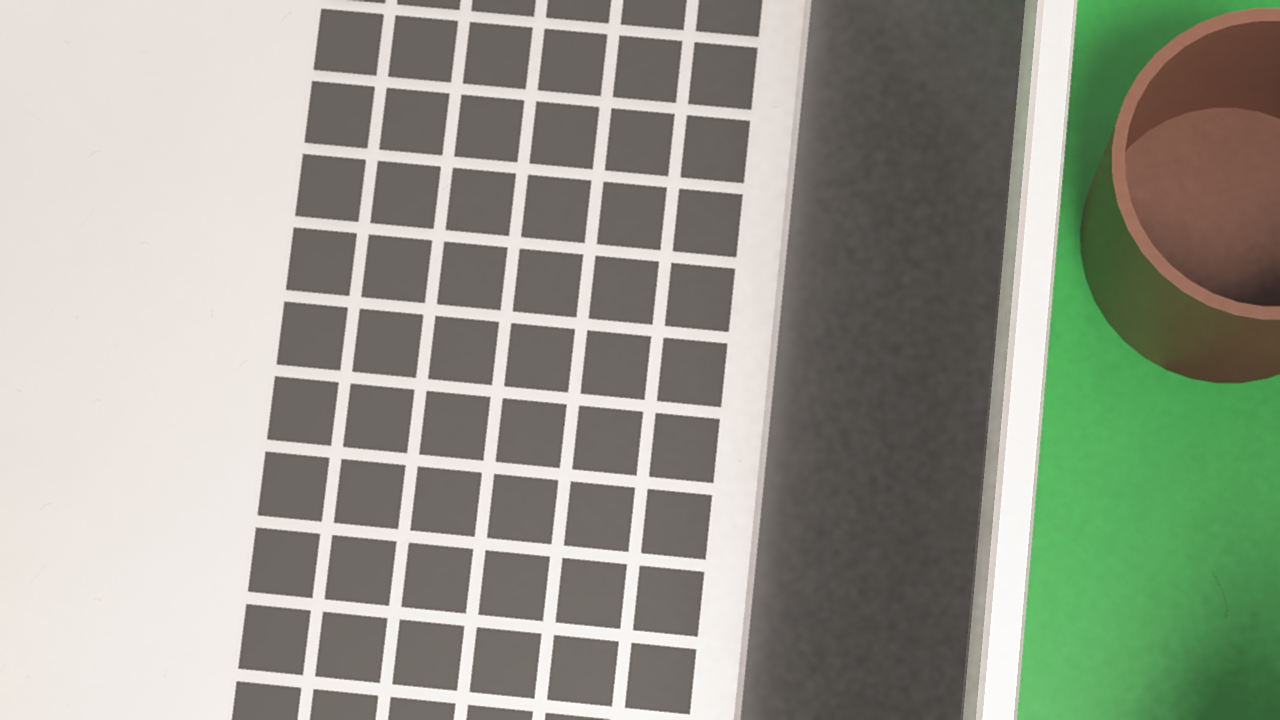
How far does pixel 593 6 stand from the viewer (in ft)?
2.776

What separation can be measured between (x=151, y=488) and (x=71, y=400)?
0.030m

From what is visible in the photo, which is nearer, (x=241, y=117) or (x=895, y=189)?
(x=895, y=189)

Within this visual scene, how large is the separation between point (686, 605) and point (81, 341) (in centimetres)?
16.5

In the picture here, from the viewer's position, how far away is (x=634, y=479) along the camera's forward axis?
825 mm

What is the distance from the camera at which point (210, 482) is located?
829 mm

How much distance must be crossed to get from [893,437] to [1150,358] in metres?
0.148

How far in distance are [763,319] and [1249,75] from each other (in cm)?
13.2

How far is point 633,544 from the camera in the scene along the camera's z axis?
2.696 ft

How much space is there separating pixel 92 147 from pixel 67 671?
132 mm

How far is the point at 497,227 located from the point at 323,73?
0.197ft

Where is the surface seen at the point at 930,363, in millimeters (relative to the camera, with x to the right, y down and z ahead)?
(60, 1, 687)

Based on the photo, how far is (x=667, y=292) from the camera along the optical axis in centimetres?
83.3

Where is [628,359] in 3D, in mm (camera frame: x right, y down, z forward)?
(-3, 0, 829)

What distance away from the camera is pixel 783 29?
844mm

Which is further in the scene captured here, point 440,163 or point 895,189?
point 440,163

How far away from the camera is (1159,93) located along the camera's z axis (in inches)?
31.57

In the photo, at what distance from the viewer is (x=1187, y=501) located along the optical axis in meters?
0.830

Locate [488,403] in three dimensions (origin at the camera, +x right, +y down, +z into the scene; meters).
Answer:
(-0.037, 0.011, 0.829)

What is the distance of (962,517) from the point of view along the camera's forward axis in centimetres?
65.1
